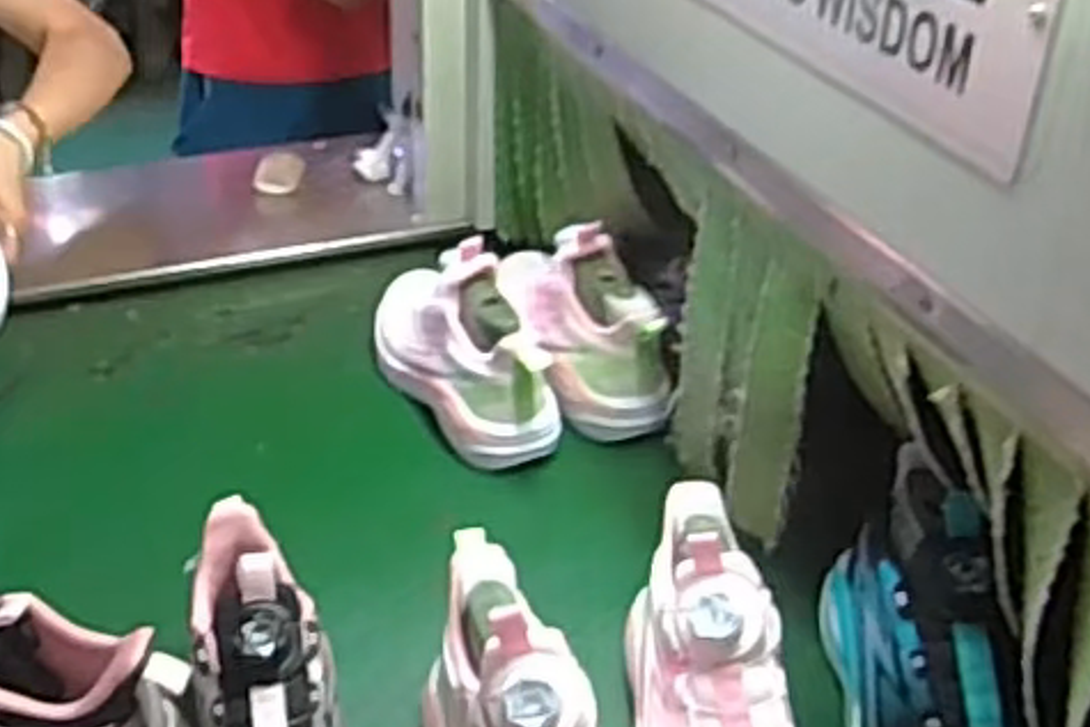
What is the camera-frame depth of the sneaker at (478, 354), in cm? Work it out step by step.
Edge pixels: (417, 268), (510, 471)
Actual size across the line of sight ≈ 17.2 cm
Apparent size = √((510 - 417)² + (471 - 268)²) = 223 px
Focal length ≈ 1310 px
Depth = focal length · actual size / apparent size = 1310 · 17.2 / 223 = 101.0 cm
